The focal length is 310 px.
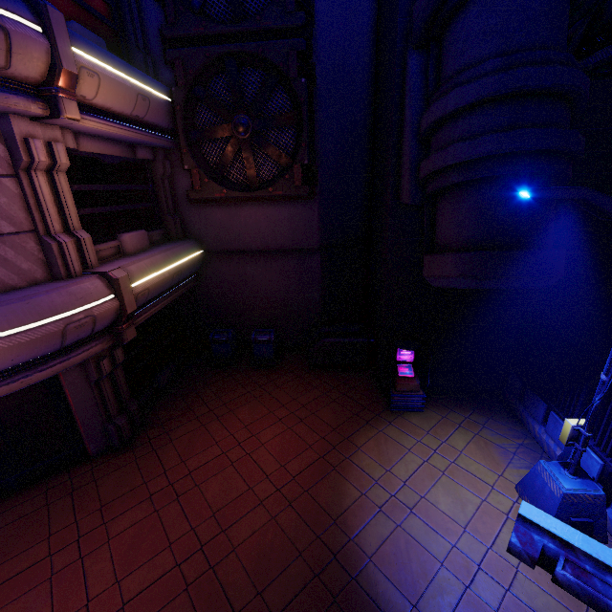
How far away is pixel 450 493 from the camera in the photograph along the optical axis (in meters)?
6.59

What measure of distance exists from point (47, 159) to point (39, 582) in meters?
7.70

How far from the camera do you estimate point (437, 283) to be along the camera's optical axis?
6.68m

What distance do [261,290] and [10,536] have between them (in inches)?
350

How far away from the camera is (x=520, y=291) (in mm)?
8641

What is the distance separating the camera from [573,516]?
5547 mm

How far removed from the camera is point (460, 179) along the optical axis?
583 centimetres

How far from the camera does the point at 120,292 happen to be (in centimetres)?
686

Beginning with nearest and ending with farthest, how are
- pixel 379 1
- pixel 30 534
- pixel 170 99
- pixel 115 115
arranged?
pixel 30 534, pixel 115 115, pixel 170 99, pixel 379 1

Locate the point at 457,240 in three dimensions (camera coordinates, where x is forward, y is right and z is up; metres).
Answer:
(6.18, 3.06, 1.32)

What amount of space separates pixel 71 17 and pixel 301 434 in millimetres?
11643

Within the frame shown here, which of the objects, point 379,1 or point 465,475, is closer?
point 465,475

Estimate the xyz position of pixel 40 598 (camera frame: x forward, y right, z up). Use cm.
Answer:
(514, -446, -491)

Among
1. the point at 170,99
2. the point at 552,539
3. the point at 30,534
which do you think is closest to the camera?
the point at 552,539

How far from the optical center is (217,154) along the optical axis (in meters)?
9.88

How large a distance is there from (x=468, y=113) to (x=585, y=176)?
4.50 meters

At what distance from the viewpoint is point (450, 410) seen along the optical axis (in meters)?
8.98

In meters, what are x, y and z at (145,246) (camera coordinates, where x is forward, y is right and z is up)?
(9.38, -4.91, 1.83)

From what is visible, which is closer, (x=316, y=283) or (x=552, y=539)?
(x=552, y=539)

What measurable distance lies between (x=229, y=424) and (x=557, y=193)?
877 cm

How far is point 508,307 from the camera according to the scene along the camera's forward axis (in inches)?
347

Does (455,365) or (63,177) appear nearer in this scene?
(63,177)

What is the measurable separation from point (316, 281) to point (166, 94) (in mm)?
7467
